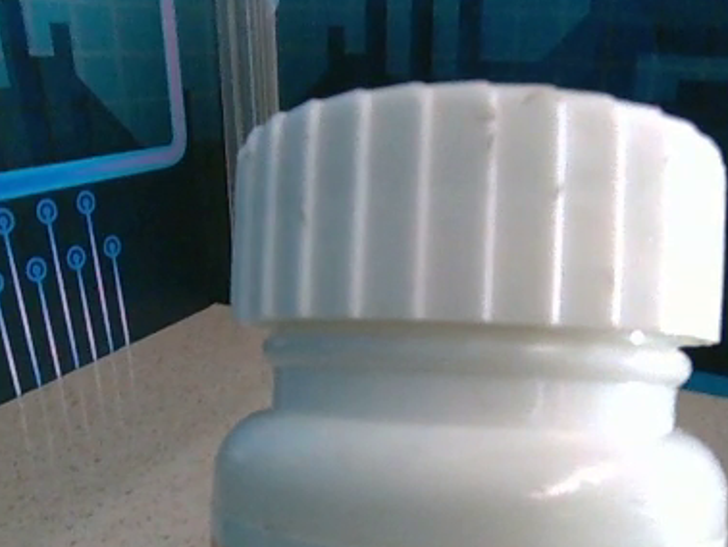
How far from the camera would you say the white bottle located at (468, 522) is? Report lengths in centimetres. The white bottle located at (468, 522) sits about 4 centimetres away.
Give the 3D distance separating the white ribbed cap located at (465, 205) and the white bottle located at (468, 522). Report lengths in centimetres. Around 2 centimetres.
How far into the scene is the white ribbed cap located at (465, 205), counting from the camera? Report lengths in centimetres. 5 centimetres.
